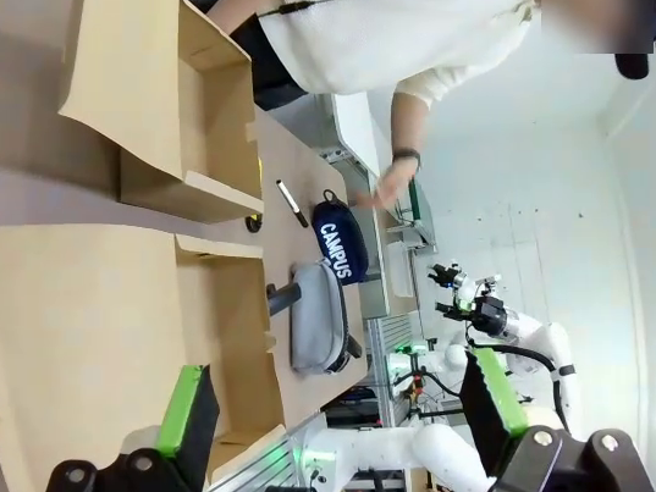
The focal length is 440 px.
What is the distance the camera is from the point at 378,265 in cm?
210.2

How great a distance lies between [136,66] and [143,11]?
66 millimetres

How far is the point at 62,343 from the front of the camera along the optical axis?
0.263 m

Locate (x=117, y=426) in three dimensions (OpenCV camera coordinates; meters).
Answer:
(-0.156, 0.134, 0.286)

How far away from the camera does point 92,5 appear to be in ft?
0.880

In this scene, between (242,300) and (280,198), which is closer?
(242,300)

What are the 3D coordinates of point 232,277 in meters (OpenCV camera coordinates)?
(-0.128, 0.043, 0.586)

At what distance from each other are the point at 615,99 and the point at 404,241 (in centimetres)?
235.5

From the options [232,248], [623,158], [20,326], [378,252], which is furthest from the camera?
[623,158]

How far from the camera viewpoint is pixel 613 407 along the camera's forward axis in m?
3.029

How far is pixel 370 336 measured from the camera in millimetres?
2148

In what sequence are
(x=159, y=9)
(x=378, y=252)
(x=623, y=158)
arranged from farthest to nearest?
(x=623, y=158) > (x=378, y=252) > (x=159, y=9)

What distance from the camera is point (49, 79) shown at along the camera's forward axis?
35.7cm

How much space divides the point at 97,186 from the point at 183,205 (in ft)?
0.368

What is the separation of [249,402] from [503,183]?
3409mm

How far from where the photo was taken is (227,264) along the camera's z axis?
0.587m

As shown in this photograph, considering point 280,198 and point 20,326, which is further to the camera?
point 280,198

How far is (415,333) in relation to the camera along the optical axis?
8.913 feet

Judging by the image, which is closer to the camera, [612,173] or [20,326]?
[20,326]

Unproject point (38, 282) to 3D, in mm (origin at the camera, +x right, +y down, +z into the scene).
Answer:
(-197, 24, 256)

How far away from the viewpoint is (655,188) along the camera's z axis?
268.5 cm

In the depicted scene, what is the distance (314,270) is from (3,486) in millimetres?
665

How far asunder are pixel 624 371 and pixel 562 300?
2.825 feet
